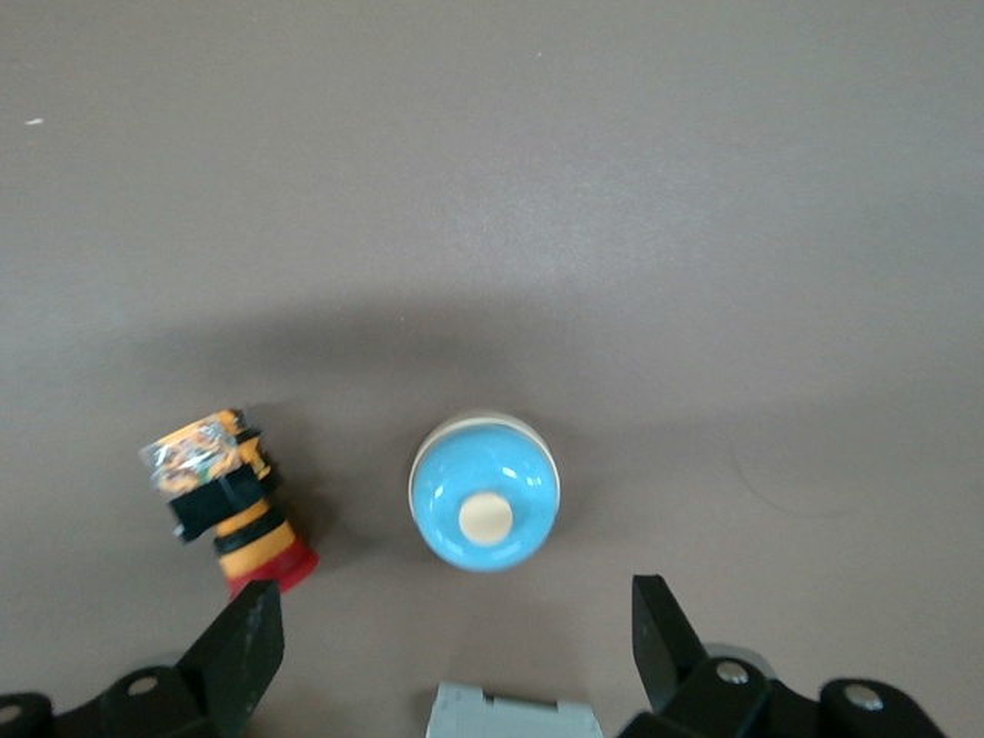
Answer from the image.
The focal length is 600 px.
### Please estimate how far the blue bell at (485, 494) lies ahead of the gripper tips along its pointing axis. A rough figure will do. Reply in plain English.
Projected onto the approach axis, the distance from the fingertips to the blue bell at (485, 494) comes to 2 in.

